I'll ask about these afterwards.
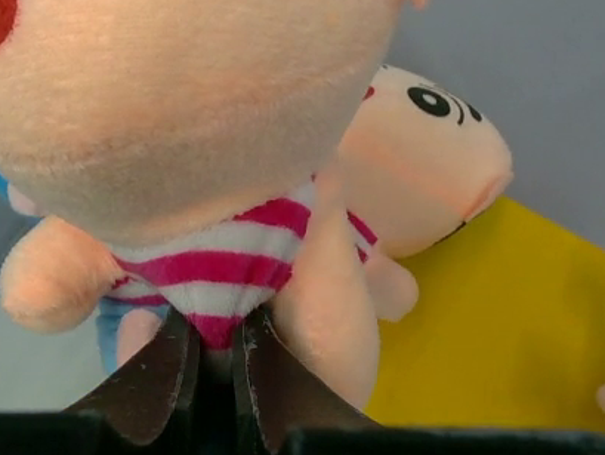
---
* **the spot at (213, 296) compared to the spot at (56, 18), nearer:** The spot at (56, 18).
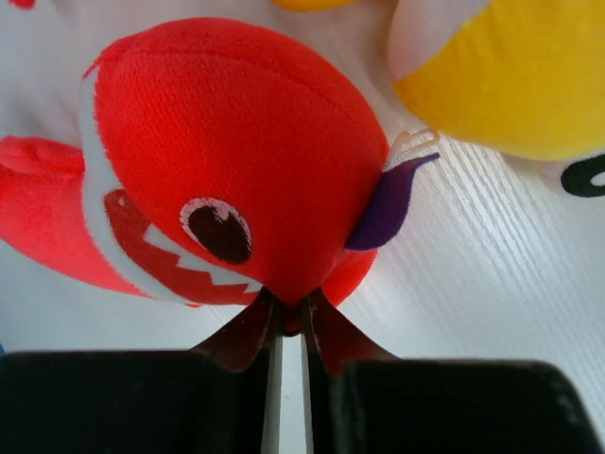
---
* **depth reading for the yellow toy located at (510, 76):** 10 cm.
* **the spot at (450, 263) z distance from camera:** 19 cm.
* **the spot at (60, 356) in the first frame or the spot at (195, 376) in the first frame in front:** The spot at (195, 376) in the first frame.
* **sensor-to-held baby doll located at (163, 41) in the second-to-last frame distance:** 8 cm.
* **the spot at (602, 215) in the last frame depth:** 16 cm.
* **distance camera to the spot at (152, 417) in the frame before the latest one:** 7 cm.
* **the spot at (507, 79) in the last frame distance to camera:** 10 cm.
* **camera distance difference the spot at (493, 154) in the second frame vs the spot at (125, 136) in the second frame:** 6 cm.
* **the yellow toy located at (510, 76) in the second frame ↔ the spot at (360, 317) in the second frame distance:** 14 cm.
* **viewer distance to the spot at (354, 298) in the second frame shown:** 20 cm.
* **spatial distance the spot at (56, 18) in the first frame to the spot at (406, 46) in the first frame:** 49 cm.
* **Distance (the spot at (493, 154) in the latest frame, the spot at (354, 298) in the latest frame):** 10 cm.
